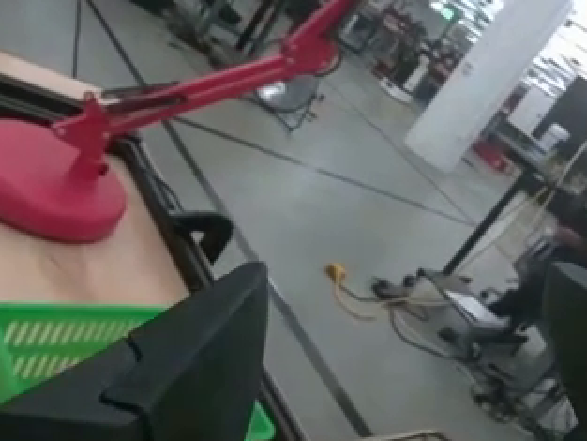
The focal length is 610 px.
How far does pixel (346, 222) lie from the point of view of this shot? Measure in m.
3.694 metres
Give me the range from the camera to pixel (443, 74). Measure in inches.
187.4 inches
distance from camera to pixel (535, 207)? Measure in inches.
117.5 inches
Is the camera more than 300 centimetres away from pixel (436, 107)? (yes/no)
yes
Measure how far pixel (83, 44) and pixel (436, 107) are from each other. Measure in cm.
256.2 centimetres
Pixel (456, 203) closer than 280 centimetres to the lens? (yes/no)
no
